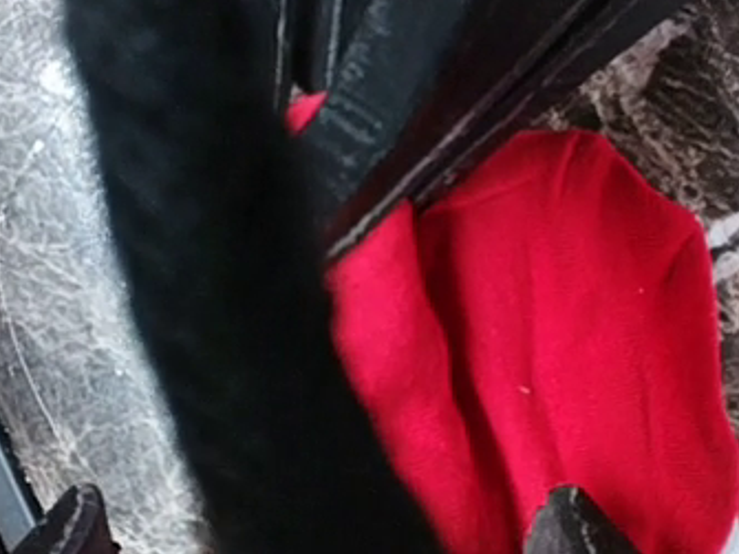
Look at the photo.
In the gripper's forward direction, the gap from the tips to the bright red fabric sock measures 3 centimeters.
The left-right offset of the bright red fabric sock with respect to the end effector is 3 centimeters to the right.
